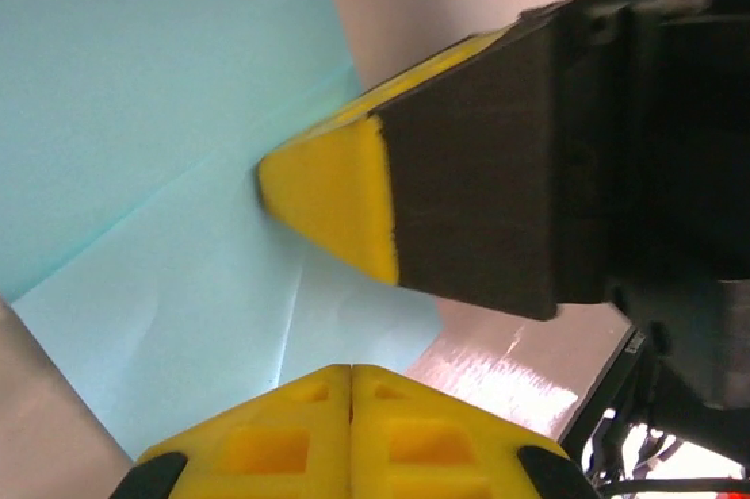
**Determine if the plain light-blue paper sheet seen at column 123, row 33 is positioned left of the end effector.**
yes

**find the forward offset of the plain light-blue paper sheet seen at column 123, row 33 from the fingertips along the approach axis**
About 3.7 cm.

